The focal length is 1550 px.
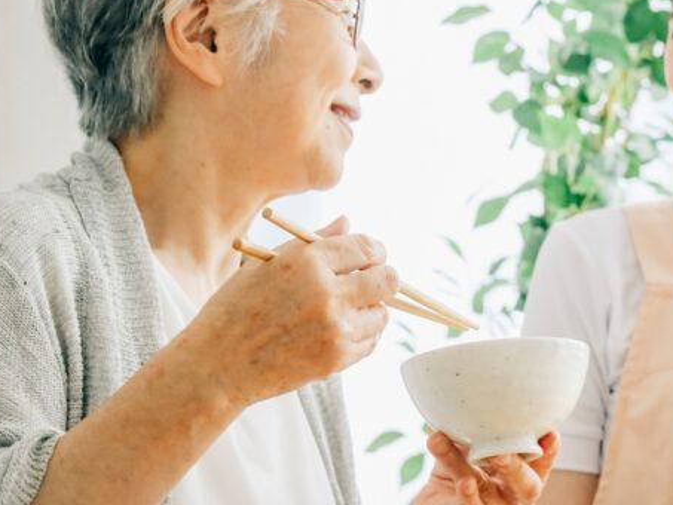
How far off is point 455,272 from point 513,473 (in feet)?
6.16

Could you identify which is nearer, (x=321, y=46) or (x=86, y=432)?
(x=86, y=432)

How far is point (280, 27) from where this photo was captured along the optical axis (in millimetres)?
1628

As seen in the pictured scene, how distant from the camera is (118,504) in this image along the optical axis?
1204 millimetres

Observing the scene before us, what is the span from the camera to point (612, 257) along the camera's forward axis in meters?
2.12

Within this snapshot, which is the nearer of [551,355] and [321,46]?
[551,355]

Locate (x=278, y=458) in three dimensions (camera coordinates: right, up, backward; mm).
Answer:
(-60, -216, -1637)

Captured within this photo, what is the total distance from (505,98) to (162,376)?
1806 mm

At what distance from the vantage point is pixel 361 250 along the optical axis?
130 centimetres

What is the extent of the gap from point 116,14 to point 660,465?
92 centimetres

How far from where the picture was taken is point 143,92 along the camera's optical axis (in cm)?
163

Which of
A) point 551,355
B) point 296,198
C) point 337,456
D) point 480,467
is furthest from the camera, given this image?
point 296,198

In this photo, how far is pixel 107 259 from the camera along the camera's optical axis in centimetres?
150

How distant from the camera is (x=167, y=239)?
5.43ft

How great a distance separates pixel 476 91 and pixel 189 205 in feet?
5.82

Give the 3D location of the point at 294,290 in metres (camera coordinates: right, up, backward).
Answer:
(-0.03, -0.03, -1.23)

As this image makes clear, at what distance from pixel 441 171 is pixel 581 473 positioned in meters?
1.35

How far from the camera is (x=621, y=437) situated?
2043 millimetres

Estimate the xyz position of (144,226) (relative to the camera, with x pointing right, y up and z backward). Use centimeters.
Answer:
(-20, 3, -163)

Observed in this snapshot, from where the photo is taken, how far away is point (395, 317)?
3354 mm

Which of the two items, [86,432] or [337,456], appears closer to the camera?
[86,432]

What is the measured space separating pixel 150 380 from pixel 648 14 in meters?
1.84

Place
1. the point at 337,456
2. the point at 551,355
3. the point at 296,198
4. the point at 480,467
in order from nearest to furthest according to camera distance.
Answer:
the point at 551,355 → the point at 480,467 → the point at 337,456 → the point at 296,198
